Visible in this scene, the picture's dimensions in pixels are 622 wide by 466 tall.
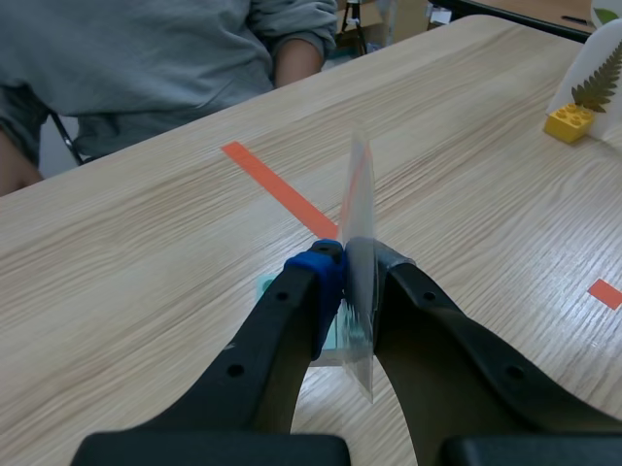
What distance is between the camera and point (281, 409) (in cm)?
8.0

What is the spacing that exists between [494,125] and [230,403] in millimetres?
441

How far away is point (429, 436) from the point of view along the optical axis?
89 mm

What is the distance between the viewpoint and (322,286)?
0.113 m

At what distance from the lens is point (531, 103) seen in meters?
0.448

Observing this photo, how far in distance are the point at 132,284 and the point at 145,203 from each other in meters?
0.089

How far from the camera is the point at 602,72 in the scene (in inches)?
14.41

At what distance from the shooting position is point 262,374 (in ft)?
0.227

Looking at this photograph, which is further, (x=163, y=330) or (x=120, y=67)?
(x=120, y=67)

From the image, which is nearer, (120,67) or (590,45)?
(590,45)

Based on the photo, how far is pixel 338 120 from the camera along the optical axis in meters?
0.423

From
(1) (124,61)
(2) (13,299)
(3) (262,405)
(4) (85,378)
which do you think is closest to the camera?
(3) (262,405)

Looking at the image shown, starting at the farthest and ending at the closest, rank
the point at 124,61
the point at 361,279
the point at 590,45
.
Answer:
the point at 124,61
the point at 590,45
the point at 361,279

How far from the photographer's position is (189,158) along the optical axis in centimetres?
37.9

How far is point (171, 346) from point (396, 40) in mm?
2116

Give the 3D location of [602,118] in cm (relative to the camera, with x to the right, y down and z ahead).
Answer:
(29.5, -12.6, 38.6)

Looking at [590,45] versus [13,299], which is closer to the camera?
[13,299]

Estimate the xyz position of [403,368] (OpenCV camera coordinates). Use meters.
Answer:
(0.024, 0.034, 0.100)

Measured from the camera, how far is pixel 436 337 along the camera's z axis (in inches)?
3.26

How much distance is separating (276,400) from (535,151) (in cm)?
40.5

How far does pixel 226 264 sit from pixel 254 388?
0.233m

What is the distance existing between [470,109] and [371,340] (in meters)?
0.410

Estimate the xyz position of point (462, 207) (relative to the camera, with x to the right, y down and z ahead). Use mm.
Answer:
(129, -30, 332)
